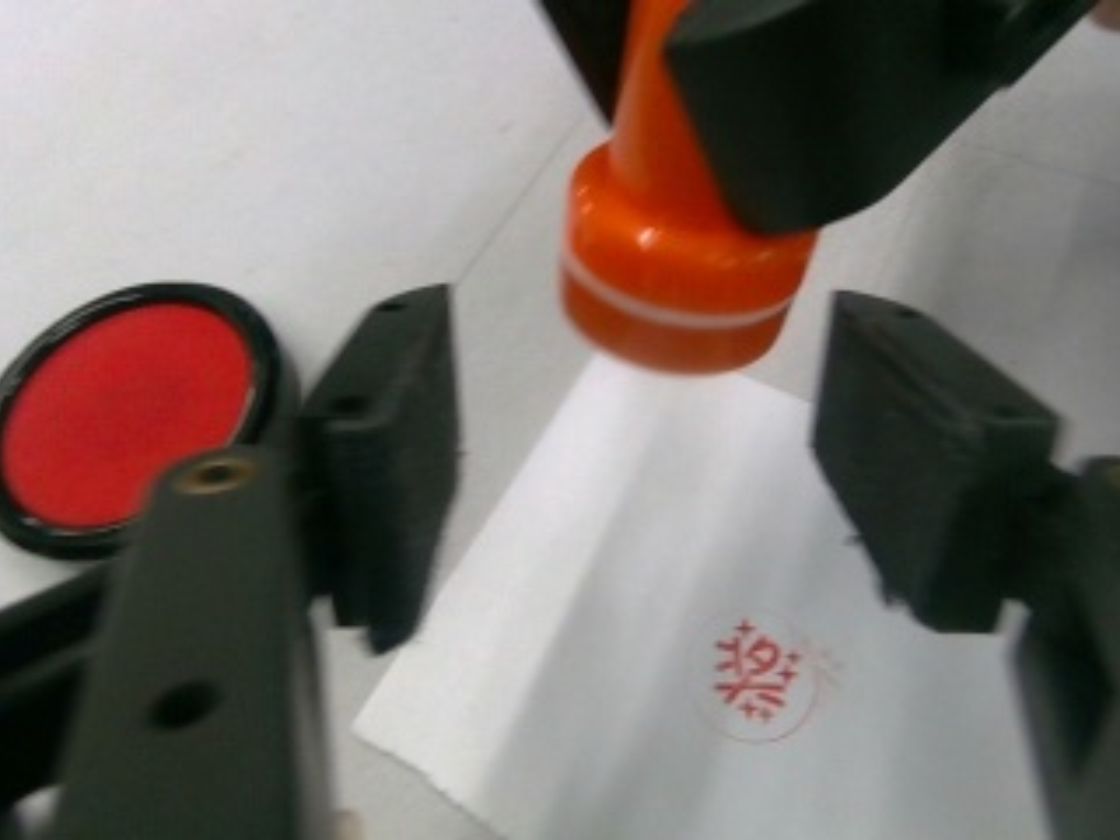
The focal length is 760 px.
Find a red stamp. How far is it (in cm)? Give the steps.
Location: (761, 673)
Edges: (707, 642), (805, 715)
Size in pixels = √((805 − 707)² + (715 − 642)²) = 122 px
Physical size ≈ 2.1 cm
Depth = focal length × physical size ÷ size in pixels = 760 × 2.1 ÷ 122 = 13.1 cm
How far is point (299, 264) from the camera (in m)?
0.197
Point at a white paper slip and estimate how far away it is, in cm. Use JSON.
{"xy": [663, 680], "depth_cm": 14.0}
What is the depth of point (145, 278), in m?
0.199
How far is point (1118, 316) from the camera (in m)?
0.169
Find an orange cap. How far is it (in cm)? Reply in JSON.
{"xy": [677, 285], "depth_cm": 7.5}
